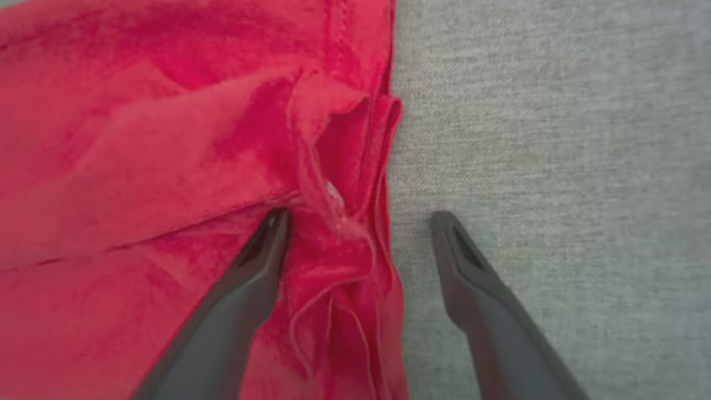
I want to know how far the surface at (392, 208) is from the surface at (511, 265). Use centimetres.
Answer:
About 3.5 cm
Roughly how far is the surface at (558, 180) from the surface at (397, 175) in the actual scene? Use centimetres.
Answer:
About 4.2 cm
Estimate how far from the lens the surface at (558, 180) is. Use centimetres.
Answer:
About 9.3 cm
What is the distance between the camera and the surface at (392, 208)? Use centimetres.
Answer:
About 10.1 cm
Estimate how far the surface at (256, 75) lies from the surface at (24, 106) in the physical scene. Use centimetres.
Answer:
About 8.7 cm
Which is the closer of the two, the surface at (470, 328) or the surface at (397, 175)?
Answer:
The surface at (470, 328)
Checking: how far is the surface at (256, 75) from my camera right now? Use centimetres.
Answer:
About 9.9 cm
